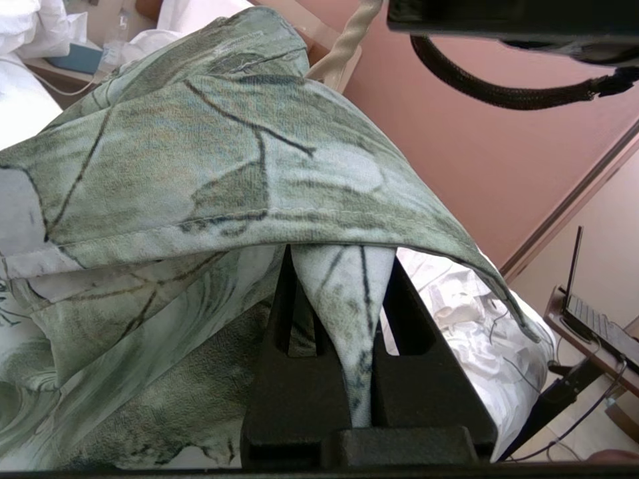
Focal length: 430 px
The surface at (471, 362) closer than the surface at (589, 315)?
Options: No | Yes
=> Yes
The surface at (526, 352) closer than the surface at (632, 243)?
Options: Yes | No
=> Yes
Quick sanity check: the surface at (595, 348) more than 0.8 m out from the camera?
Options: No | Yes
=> Yes
